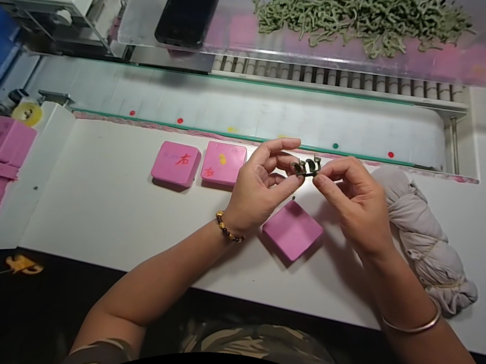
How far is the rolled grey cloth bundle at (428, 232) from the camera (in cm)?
30.9
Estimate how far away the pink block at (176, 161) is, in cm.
36.7
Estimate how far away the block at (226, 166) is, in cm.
36.4
